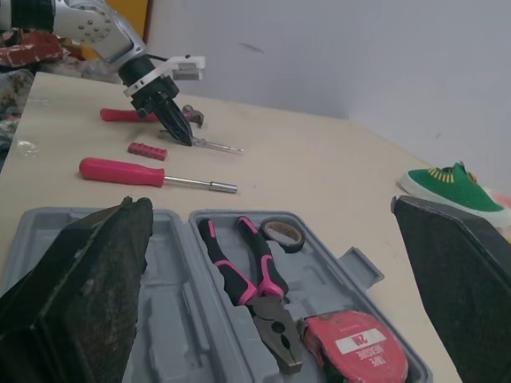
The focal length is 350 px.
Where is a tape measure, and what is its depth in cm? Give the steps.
Location: (353, 347)
Edges: (306, 346), (400, 346)
Apparent size = 400 - 306 = 94 px
Real size: about 6.2 cm
Distance from the camera = focal length * real size / apparent size = 350 * 6.2 / 94 = 23.1 cm
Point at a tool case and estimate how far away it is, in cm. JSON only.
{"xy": [194, 338], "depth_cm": 20.6}
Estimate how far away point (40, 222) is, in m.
0.27
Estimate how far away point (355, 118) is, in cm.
94.7
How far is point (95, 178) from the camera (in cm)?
36.0
